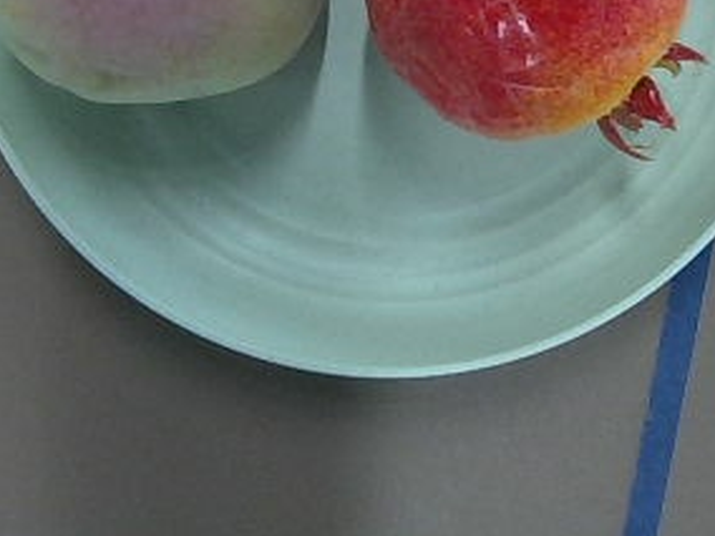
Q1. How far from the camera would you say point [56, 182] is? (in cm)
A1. 31.4

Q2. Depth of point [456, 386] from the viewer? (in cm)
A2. 33.7

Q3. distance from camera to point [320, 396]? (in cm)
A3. 34.2

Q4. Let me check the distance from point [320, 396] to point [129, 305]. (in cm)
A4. 6.0

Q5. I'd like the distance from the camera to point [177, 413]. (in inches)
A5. 13.7

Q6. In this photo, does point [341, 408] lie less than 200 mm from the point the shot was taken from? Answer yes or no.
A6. No.

